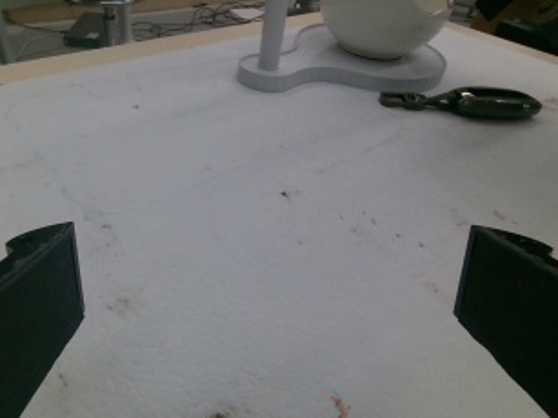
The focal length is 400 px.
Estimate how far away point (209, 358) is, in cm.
17.4
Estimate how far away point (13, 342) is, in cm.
6.7
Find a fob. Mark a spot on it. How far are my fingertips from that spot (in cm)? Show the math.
Where the fingertips would meet: at (262, 244), depth ≈ 11.4 cm
Fob: at (482, 102), depth ≈ 37.2 cm
Ahead = object depth − fingertip depth = 37.2 − 11.4 = 25.8 cm
Right of the fingertips ≈ 23.1 cm
Down from the fingertips ≈ -11.7 cm
Total distance = √(ahead² + right² + down²) = √(25.8² + 23.1² + (-11.7)²) = 36.6 cm
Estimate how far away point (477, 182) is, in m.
0.303
